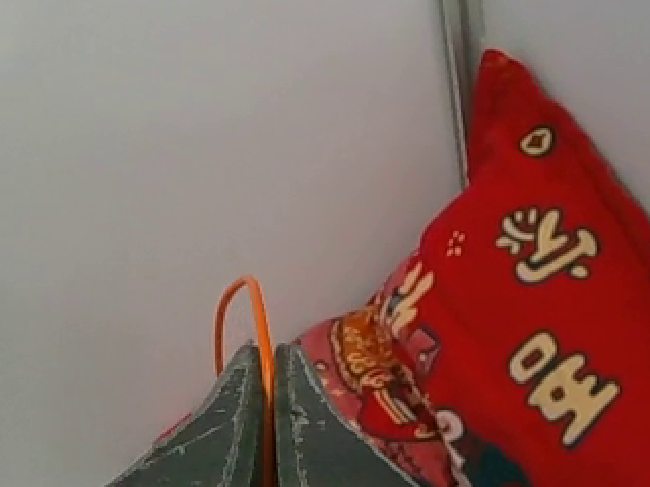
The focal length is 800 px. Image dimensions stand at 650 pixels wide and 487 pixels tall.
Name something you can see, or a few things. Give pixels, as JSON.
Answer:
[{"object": "orange cable", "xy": [242, 285]}]

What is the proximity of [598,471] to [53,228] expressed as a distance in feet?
1.63

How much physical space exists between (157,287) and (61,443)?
0.683ft

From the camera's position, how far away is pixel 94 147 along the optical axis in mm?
699

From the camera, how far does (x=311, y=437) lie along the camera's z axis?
0.10 m

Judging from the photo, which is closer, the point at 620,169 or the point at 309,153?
the point at 620,169

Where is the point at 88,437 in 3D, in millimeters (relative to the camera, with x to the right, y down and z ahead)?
(-252, 206, 832)

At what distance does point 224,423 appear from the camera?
0.10 metres

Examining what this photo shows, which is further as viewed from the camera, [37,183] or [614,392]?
[37,183]

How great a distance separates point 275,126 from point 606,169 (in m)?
0.29

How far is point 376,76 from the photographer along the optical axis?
2.452ft

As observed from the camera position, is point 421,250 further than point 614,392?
Yes

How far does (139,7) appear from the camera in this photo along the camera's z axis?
2.157 feet

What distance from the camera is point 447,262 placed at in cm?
66.1

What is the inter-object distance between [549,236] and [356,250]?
267 millimetres

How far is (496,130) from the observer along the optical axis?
2.259 ft

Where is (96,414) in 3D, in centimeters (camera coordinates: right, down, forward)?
(-24.0, 18.0, 82.3)

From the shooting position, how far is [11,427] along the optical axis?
0.80 meters
